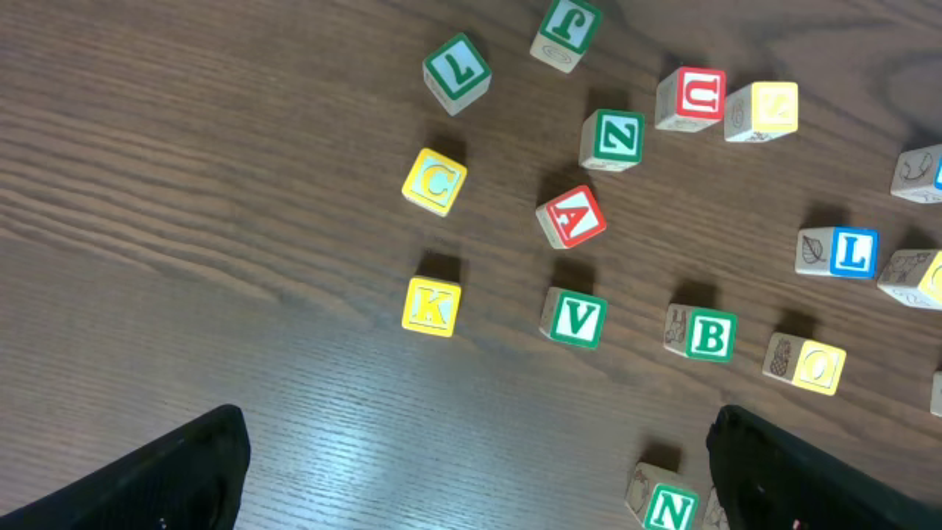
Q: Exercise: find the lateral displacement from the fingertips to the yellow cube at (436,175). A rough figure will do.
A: left 2 centimeters
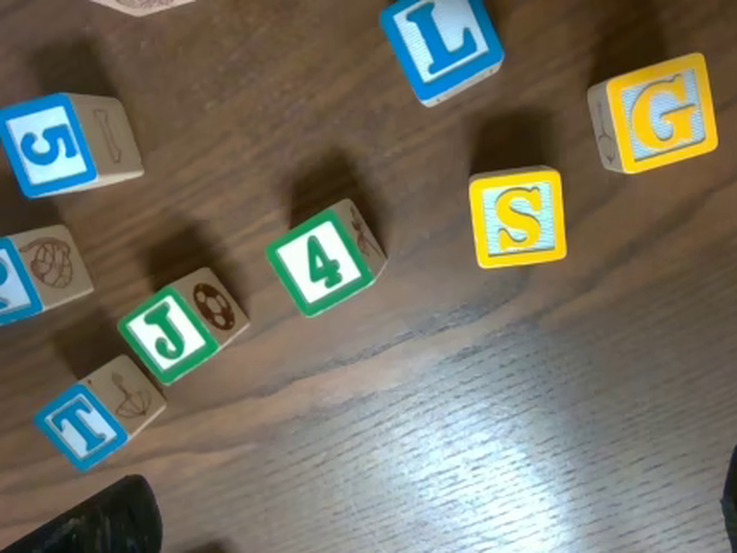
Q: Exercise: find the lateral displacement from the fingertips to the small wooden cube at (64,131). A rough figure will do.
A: left 12 centimeters
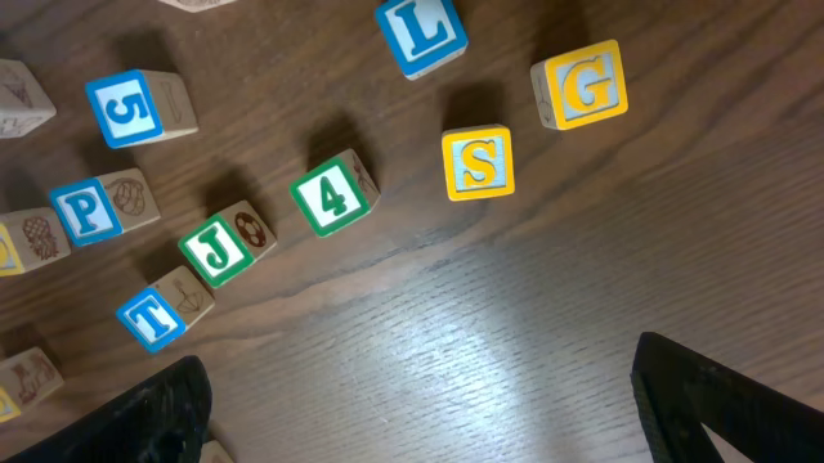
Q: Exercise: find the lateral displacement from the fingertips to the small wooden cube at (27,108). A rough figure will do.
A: left 19 centimeters
